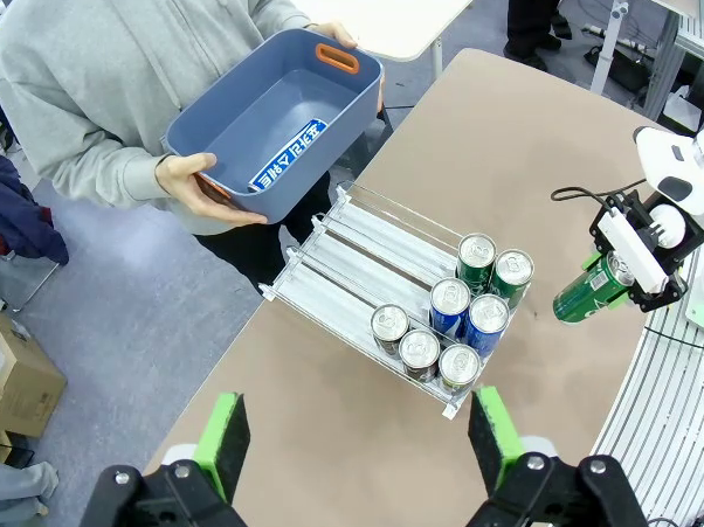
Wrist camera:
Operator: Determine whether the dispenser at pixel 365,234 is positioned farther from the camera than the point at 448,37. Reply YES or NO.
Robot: NO
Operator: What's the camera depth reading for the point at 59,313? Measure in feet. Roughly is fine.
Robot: around 6 ft
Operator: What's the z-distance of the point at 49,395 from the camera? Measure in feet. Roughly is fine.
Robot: around 5 ft
